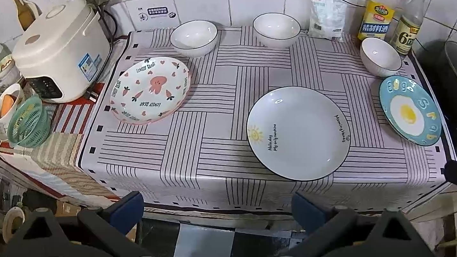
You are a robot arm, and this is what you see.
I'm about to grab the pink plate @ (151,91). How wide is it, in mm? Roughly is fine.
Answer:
210
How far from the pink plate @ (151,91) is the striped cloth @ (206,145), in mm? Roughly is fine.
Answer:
206
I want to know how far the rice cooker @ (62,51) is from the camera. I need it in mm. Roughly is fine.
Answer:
464
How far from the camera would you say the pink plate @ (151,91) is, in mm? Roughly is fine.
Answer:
564
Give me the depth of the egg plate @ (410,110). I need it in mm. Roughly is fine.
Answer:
457
